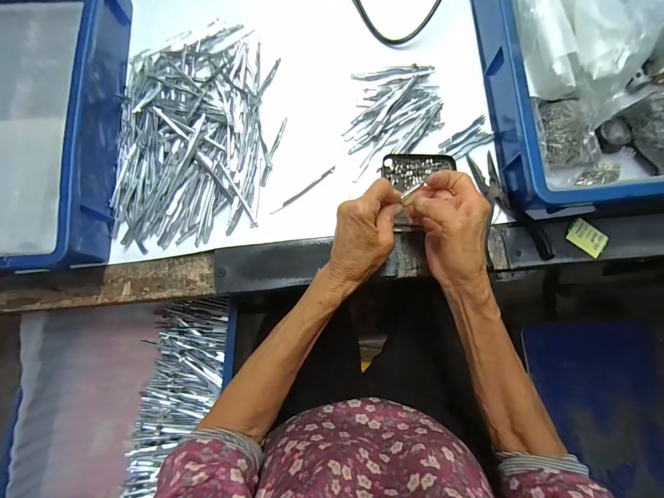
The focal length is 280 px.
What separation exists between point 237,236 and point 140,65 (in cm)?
28.8

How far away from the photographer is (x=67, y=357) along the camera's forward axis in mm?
453

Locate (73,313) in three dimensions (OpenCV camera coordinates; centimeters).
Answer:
(-41.1, 10.2, 44.9)

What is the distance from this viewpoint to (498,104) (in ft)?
1.32

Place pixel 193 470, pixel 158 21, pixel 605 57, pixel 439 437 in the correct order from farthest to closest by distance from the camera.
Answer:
pixel 158 21 → pixel 605 57 → pixel 439 437 → pixel 193 470

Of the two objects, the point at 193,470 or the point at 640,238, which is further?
the point at 640,238

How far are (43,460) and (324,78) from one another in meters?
0.72

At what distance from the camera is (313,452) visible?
10.21 inches

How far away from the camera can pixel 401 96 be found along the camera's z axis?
0.39 m

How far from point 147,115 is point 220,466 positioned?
15.89 inches

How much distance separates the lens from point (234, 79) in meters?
0.40

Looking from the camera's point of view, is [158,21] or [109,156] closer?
[109,156]

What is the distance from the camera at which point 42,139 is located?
37.8 centimetres

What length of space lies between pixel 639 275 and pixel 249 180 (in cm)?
146.7

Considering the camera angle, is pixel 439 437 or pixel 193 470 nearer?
pixel 193 470

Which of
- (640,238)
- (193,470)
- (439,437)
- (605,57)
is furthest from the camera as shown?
(640,238)

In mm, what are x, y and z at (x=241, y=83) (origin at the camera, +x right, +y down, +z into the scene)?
(-127, -233, 398)

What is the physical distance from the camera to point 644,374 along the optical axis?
835 mm

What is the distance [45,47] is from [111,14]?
13.2 centimetres

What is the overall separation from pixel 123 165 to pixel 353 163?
0.29 metres

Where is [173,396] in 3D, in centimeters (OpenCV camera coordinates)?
(-23.3, 21.7, 41.5)

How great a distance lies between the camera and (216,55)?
40.4 centimetres

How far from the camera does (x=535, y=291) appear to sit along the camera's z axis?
41.69 inches
